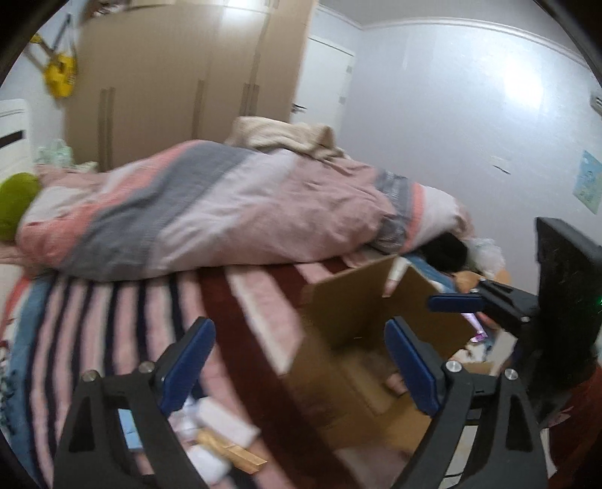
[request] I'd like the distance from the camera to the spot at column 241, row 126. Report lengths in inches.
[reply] The camera is 32.1 in from the spot at column 241, row 126.
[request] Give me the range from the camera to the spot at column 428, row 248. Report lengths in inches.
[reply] Estimated at 25.9 in.
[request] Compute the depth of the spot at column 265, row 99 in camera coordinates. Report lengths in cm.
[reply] Approximately 171.2 cm.
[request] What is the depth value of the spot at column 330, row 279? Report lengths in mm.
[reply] It's 218 mm away.
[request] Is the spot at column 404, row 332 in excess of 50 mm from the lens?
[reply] yes
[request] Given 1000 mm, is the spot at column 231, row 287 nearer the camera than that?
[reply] yes
